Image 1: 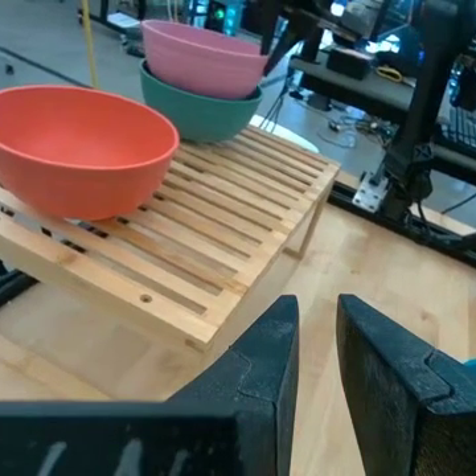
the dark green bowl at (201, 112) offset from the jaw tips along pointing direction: 40 cm
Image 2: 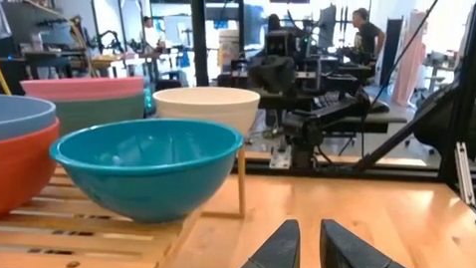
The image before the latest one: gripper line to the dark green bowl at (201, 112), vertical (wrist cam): Up: 3 cm
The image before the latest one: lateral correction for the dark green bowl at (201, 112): Left: 10 cm
